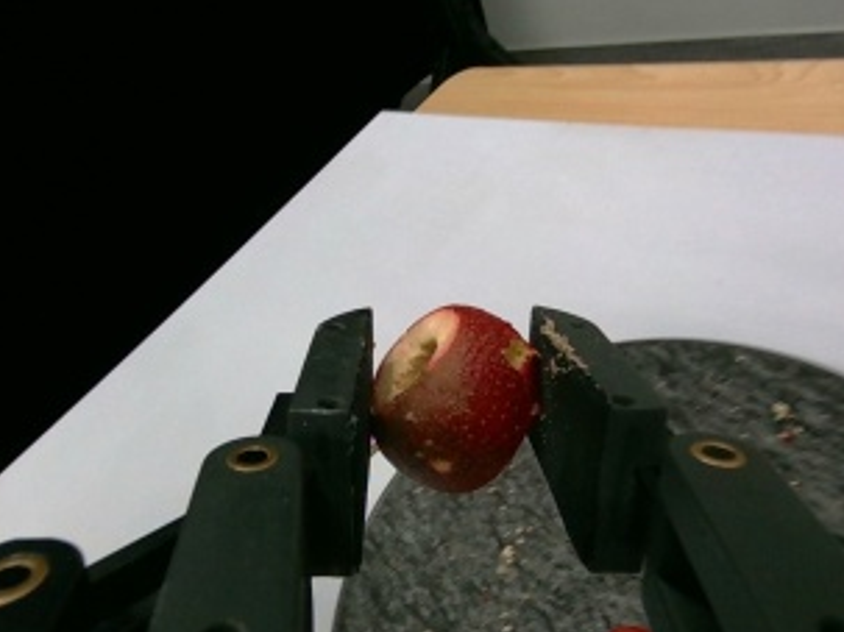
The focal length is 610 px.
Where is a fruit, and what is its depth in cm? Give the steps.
Location: (455, 391)
Edges: (415, 476), (495, 317)
Apparent span = sqrt((495 - 415)^2 + (476 - 317)^2) = 178 px
True span: about 3.0 cm
Distance from the camera = focal length * true span / apparent span = 610 * 3.0 / 178 = 10.3 cm
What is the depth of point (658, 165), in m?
0.34
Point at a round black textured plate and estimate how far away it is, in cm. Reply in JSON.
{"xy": [472, 586], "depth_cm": 21.8}
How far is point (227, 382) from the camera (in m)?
0.39
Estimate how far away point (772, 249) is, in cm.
26.7
